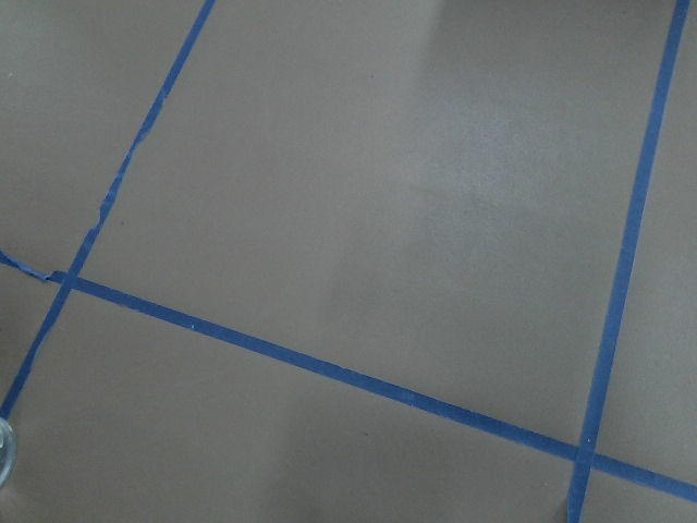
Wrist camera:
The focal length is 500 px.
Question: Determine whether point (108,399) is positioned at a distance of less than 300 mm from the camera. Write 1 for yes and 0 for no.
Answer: 0

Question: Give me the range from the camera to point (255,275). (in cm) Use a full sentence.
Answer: Point (255,275) sits 38.9 cm from the camera.

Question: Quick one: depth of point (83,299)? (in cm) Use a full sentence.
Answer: Relative to the camera, point (83,299) sits at a depth of 39.7 cm.

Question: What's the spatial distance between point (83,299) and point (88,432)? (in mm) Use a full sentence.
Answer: Between point (83,299) and point (88,432), the distance is 101 mm.

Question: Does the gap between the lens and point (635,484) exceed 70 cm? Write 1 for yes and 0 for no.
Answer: 0

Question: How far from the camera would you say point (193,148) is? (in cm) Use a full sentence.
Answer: From the lens, point (193,148) is about 42.7 cm away.

